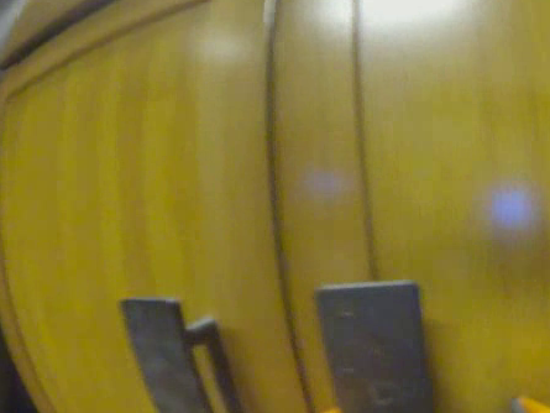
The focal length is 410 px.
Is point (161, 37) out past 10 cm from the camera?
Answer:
Yes.
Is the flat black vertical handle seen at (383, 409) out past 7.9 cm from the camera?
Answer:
Yes.
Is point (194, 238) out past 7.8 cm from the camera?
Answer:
Yes.
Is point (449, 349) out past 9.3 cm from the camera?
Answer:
Yes.
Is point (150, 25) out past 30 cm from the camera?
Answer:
No.
